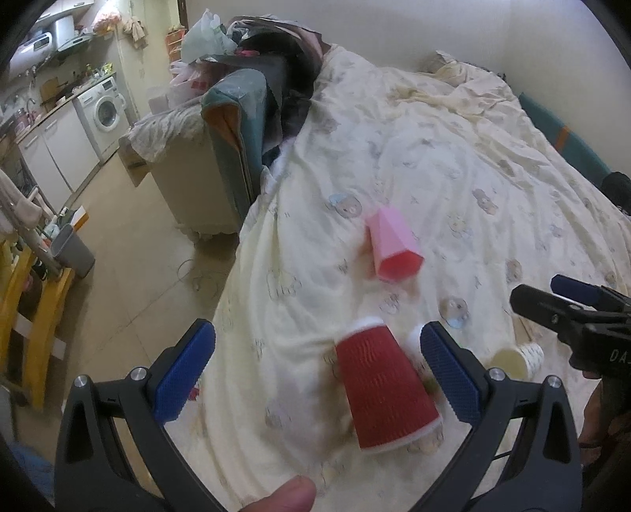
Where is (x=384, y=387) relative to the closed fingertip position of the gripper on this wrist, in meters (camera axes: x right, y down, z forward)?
(0.059, 0.082, 0.051)

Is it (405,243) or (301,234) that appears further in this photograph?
(301,234)

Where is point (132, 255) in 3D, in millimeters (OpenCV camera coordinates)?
(-895, 11, 933)

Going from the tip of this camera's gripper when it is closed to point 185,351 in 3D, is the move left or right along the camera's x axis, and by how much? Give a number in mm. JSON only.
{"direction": "left", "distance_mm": 51}

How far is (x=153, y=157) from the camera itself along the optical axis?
1.651 ft

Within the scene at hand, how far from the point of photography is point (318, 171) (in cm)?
39.6

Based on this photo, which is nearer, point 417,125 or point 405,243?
point 405,243

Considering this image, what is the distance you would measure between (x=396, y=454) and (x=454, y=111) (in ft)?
3.70

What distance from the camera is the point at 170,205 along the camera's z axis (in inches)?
30.22

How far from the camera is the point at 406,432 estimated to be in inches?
5.84

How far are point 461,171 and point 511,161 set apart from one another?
0.31 metres

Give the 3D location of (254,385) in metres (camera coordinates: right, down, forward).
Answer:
(-0.061, 0.131, 0.210)

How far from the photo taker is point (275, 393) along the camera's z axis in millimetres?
199

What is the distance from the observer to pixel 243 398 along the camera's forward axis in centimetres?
21.3

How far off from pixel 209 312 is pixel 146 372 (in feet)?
2.71

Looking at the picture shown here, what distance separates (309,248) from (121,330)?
95.5cm

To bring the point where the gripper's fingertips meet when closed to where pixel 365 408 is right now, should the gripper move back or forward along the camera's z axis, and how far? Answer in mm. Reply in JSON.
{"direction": "forward", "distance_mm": 47}

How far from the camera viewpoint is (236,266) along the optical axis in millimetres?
320

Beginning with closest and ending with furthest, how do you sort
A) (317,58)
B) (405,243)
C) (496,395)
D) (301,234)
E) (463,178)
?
(496,395), (405,243), (301,234), (463,178), (317,58)

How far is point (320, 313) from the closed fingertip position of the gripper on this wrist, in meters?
0.14

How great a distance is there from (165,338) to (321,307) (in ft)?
2.54

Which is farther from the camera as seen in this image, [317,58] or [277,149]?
[317,58]

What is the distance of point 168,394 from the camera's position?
0.06 meters

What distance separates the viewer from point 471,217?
394 mm

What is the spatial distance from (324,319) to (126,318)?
3.133 feet

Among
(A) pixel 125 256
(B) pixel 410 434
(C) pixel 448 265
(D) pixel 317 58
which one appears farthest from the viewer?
(A) pixel 125 256

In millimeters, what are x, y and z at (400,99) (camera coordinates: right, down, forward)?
(353, -647, 830)
